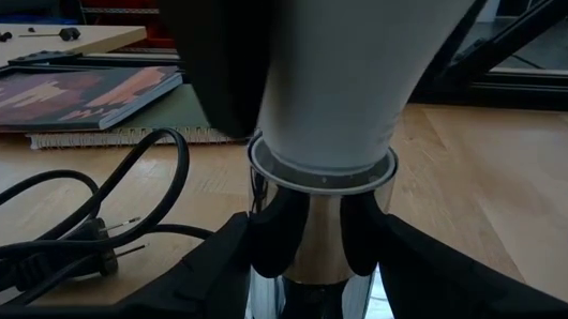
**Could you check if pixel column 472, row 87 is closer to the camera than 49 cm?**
yes

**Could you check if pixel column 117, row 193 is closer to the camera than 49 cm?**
yes

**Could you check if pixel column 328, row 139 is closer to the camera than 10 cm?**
yes

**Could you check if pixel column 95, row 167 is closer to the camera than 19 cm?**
no

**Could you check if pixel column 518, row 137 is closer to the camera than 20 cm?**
no

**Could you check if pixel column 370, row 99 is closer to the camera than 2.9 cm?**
no

